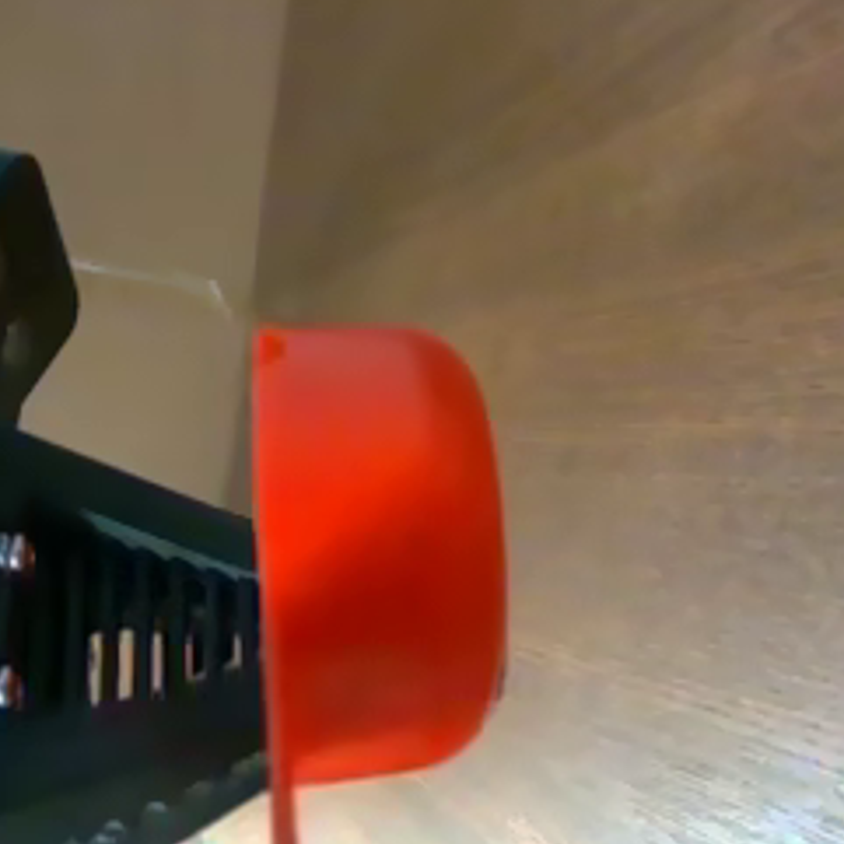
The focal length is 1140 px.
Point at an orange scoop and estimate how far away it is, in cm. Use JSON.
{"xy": [372, 439], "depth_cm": 12.4}
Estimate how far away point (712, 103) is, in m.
0.303
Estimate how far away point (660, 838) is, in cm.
28.8
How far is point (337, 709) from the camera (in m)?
0.125
